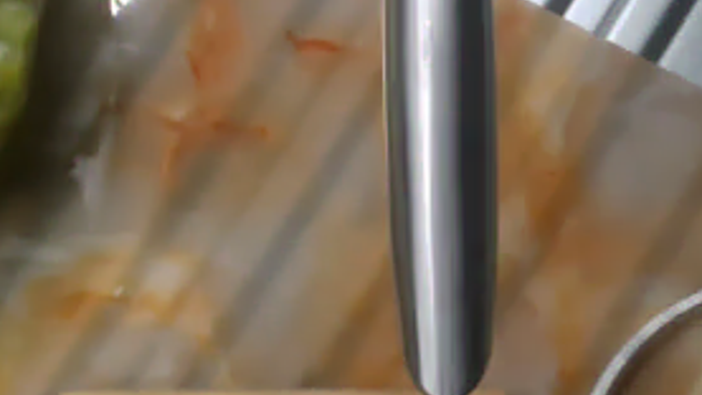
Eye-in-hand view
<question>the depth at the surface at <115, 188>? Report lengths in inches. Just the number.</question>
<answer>17.0</answer>
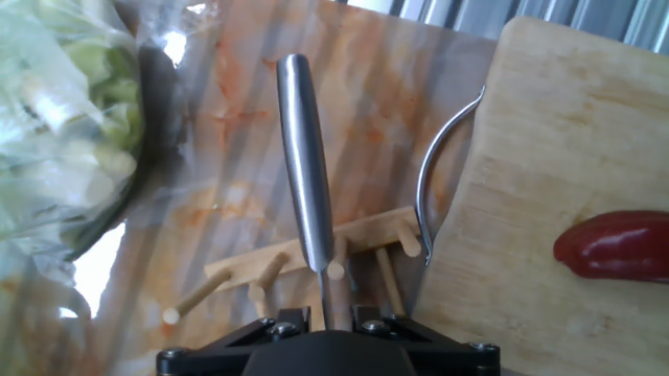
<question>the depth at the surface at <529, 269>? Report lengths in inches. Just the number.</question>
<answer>12.9</answer>
